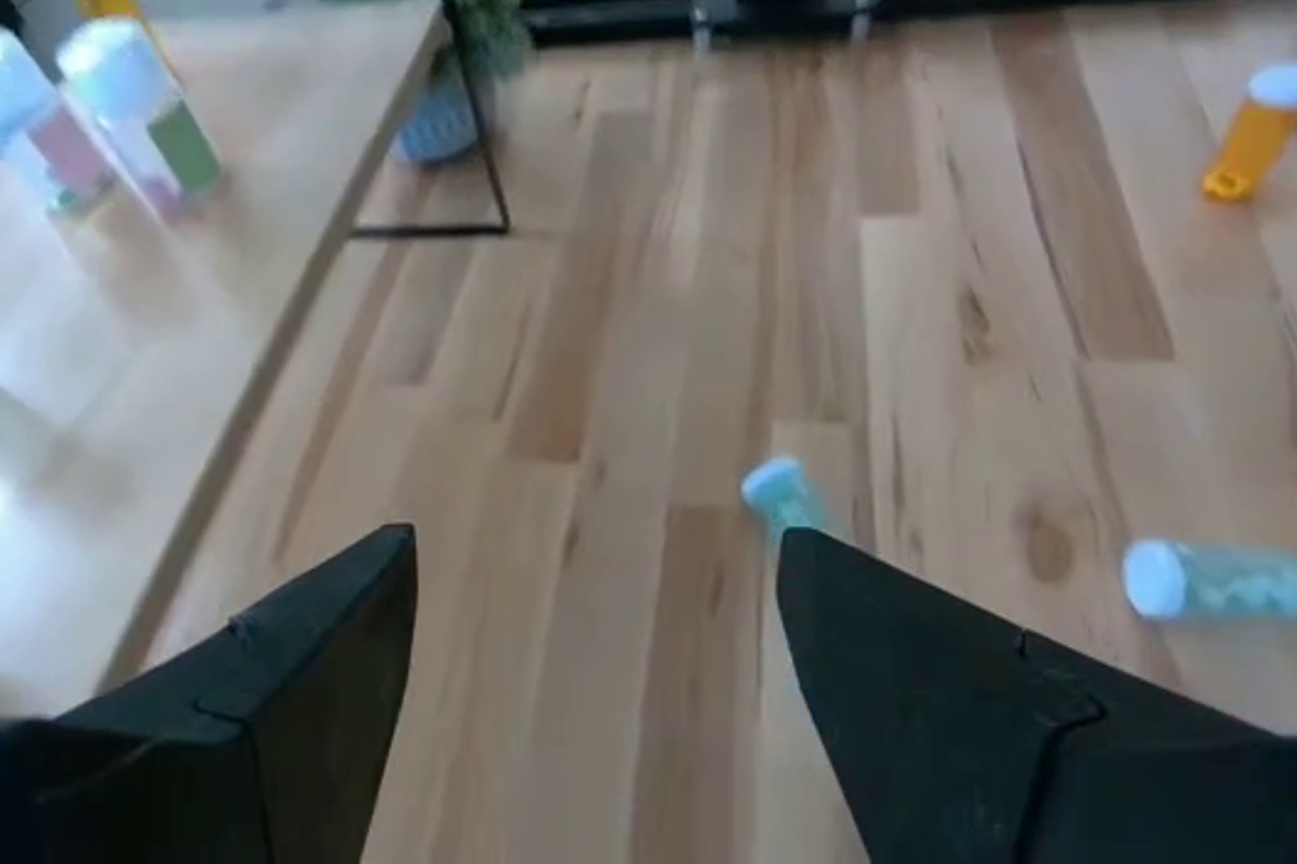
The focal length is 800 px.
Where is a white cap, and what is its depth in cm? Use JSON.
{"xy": [1153, 560], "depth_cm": 28.7}
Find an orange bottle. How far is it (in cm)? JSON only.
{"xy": [1288, 84], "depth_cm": 35.9}
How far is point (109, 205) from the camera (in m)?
0.324
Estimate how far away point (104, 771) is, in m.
0.039
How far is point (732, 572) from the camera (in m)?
0.337
